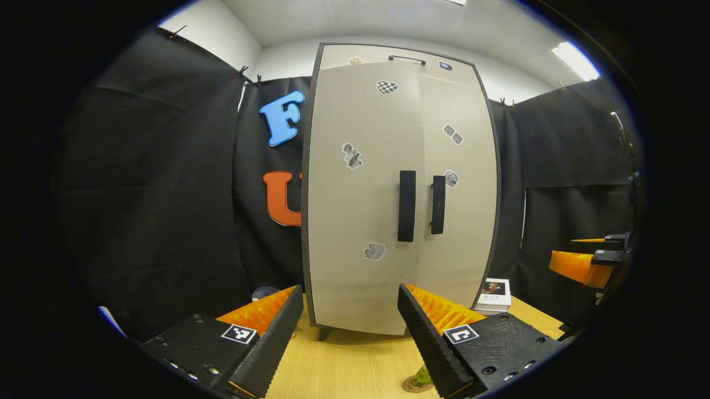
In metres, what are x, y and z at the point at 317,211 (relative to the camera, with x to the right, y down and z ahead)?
(-0.078, 0.027, 0.400)

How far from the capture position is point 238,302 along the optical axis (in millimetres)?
754

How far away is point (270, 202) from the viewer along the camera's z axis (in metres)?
0.939

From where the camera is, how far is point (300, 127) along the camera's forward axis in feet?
3.057

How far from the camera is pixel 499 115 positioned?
867mm

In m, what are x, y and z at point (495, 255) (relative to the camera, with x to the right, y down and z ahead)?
(0.858, 0.384, 0.915)

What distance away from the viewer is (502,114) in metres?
0.863

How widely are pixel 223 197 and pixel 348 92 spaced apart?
766mm

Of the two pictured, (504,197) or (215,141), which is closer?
(215,141)

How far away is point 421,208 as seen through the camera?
348 millimetres

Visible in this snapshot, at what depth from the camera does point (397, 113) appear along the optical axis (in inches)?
13.98

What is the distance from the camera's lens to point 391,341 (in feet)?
1.579

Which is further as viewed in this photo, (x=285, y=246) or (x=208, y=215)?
(x=285, y=246)

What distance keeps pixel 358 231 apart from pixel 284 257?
754 mm

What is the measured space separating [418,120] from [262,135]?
875mm

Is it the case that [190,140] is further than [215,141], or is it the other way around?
[215,141]

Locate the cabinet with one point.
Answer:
[398, 187]

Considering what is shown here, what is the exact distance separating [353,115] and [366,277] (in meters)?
0.388
